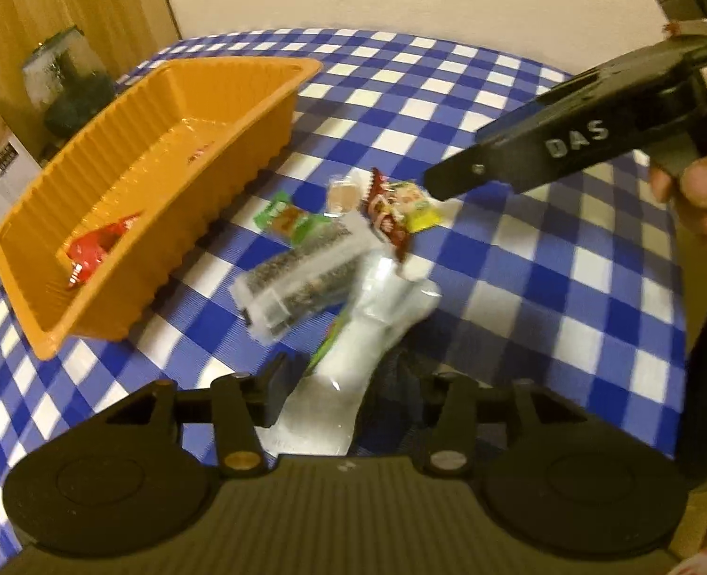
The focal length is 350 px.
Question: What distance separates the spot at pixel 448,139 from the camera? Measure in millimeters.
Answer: 259 millimeters

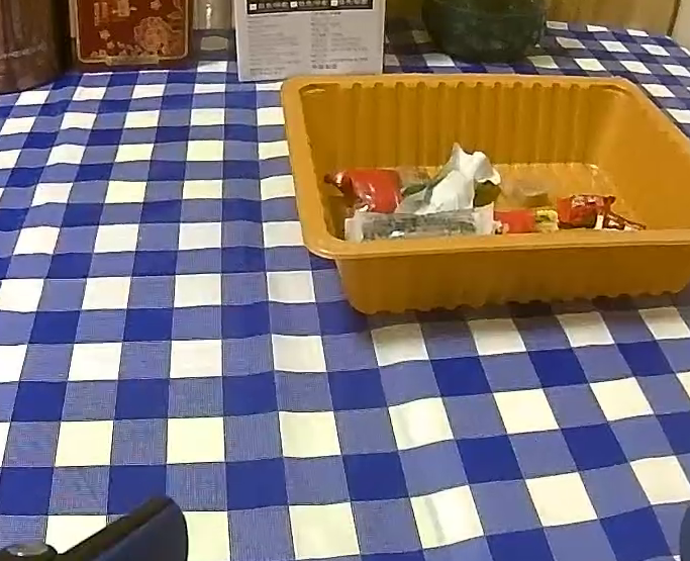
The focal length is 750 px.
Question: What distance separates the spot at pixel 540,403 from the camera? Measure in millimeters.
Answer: 374 millimeters

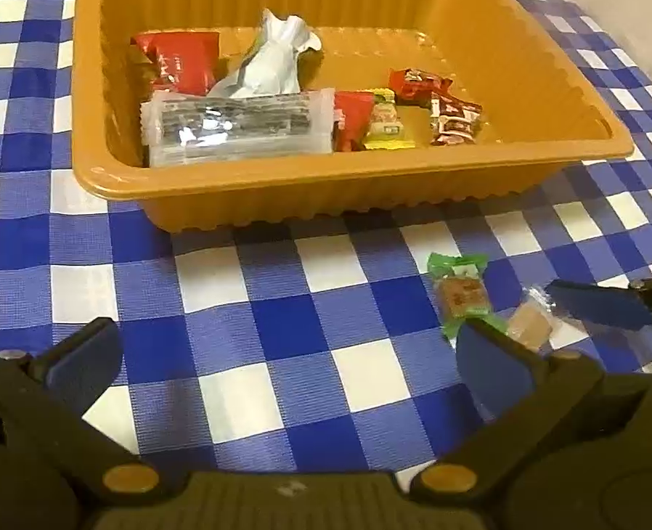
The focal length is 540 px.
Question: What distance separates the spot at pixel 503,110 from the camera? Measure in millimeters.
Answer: 324 millimeters

